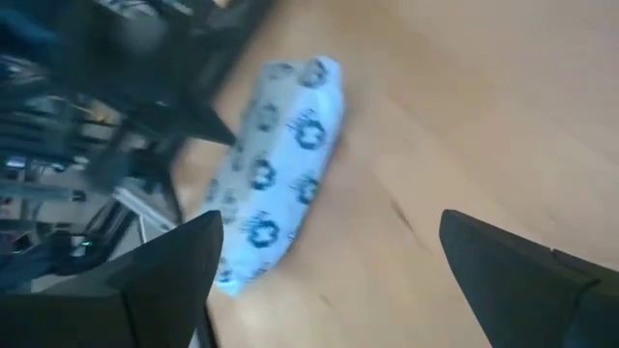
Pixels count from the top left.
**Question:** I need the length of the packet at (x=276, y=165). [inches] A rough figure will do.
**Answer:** Roughly 8 in at its longest.

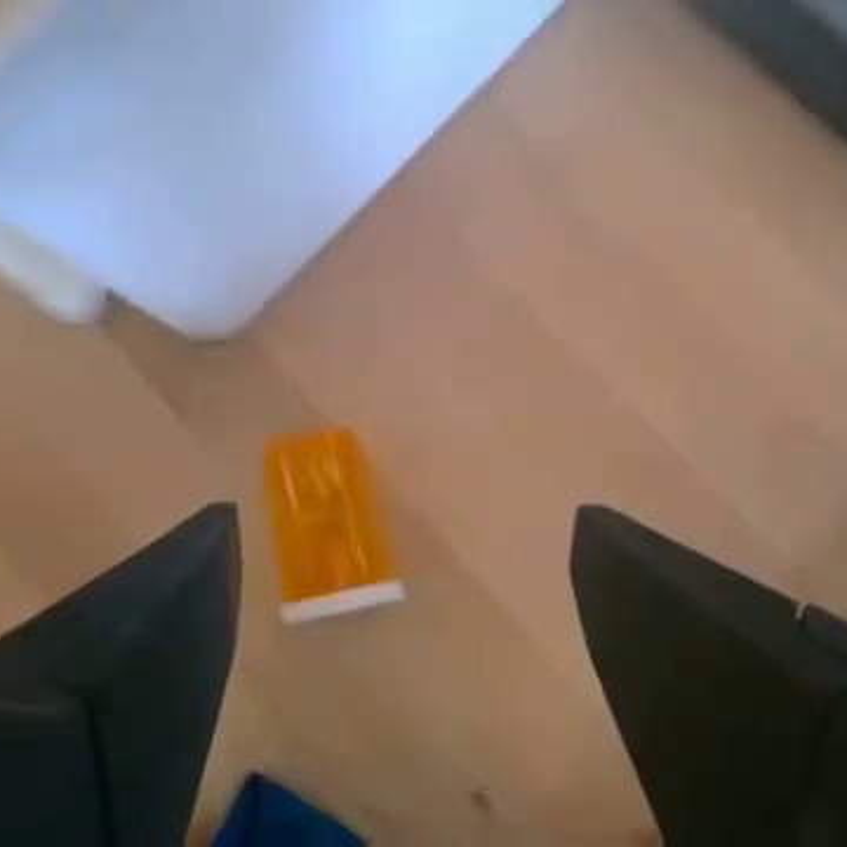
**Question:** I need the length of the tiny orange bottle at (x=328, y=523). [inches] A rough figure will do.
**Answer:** Roughly 3 in at its longest.

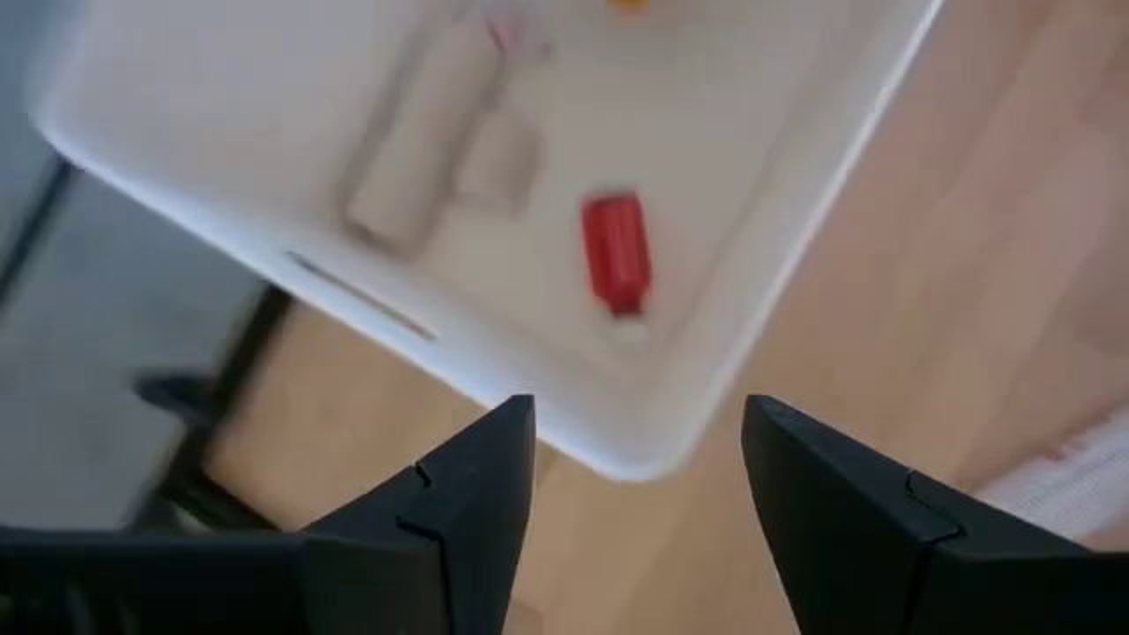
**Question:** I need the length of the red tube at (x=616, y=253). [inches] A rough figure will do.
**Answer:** Roughly 3 in at its longest.

